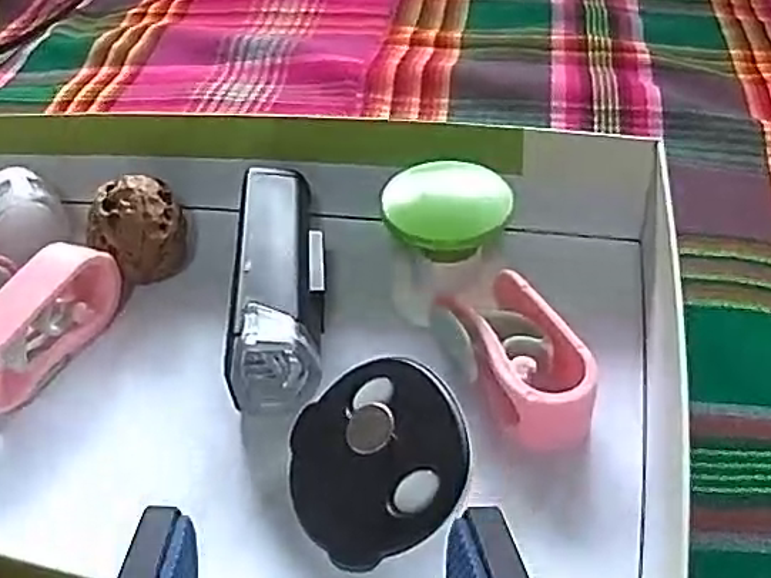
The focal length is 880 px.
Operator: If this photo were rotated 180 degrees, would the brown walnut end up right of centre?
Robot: yes
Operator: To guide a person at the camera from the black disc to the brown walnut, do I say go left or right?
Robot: left
